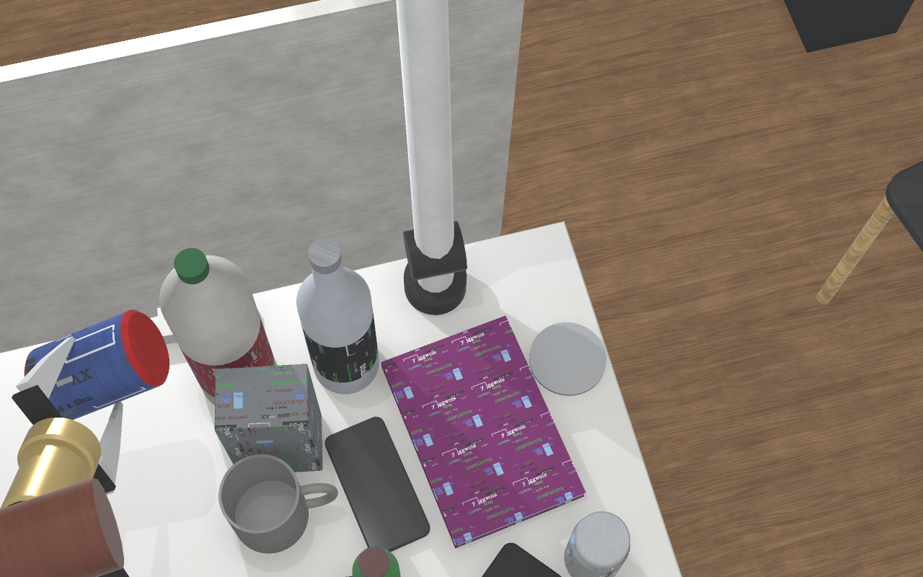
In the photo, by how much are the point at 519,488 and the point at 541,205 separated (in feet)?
4.194

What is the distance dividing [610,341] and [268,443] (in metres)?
1.281

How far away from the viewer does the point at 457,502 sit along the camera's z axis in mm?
1385

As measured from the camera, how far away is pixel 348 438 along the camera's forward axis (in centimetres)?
142.1

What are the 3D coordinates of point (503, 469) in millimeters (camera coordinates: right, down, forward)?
(46, 199, 1400)

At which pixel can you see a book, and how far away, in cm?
[482,431], 141.7 cm

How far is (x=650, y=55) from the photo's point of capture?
2.754 m

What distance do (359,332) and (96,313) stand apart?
2.715 feet

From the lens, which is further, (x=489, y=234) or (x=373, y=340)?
(x=489, y=234)

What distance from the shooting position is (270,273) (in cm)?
202.0

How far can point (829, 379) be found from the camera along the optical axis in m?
2.466

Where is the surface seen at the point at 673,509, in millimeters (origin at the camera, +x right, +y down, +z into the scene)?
(392, 410, 2360)

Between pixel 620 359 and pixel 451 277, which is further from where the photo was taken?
pixel 620 359

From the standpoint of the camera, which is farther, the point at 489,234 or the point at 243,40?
the point at 489,234

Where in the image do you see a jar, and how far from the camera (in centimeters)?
[597, 546], 128.0 centimeters

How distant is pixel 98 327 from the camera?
1140mm

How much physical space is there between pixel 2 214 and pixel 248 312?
57.1 cm

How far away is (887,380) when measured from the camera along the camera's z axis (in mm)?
2467

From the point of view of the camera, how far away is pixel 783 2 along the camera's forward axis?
9.237 feet
